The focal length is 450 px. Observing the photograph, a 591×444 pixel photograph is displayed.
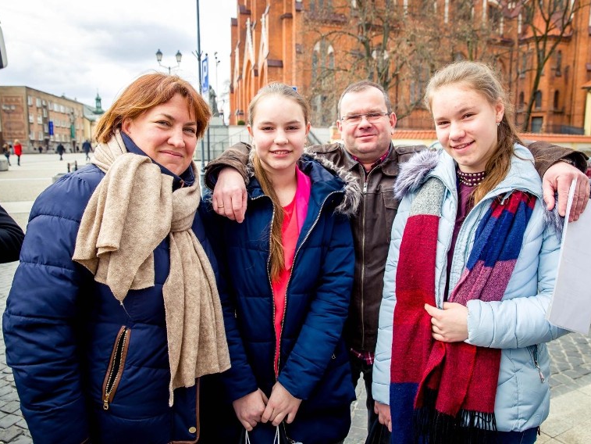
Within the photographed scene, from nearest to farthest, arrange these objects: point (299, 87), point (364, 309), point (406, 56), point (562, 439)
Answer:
point (364, 309), point (562, 439), point (406, 56), point (299, 87)

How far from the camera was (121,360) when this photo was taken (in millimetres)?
1779

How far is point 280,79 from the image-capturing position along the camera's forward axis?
32.1 metres

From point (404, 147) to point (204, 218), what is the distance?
1359 mm

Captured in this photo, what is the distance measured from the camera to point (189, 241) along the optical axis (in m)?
1.94

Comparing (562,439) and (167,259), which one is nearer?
(167,259)

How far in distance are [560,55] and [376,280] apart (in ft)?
160

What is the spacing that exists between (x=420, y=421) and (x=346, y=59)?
79.4 feet

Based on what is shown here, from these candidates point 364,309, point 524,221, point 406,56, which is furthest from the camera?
point 406,56

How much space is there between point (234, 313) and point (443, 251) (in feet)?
3.38

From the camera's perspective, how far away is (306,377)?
83.4 inches

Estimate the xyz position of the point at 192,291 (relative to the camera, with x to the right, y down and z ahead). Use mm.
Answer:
(-431, 292, 1881)

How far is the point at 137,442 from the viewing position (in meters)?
1.87

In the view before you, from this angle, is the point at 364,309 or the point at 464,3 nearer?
the point at 364,309

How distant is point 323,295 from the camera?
222 cm

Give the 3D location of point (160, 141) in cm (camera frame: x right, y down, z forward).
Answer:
(-58, -35, 193)

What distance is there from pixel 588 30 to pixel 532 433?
48.9 metres

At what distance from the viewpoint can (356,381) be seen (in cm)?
263

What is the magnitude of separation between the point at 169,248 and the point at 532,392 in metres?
1.65

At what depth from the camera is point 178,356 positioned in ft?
6.04

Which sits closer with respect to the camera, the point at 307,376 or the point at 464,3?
the point at 307,376

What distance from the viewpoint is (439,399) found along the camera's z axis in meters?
1.95

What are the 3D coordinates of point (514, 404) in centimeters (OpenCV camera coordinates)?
(92, 77, 188)
